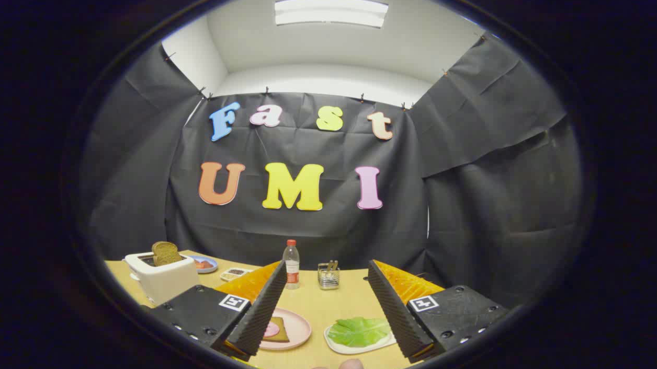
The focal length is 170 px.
Tell me which of the small bottle at pixel (292, 271) and the wooden table at pixel (330, 304) is more distant from the lens.

the small bottle

Tell me which of the spot at (389, 146) and the spot at (473, 188) is more distant from the lens.

the spot at (389, 146)

Tell me which of the spot at (340, 100) and the spot at (216, 249) is more distant from the lens.

the spot at (340, 100)

Depth reading at the spot at (302, 96)? Round it.

about 1.17 m

How far away from the viewer does the spot at (325, 168) sit? Round it.

about 1.06 m

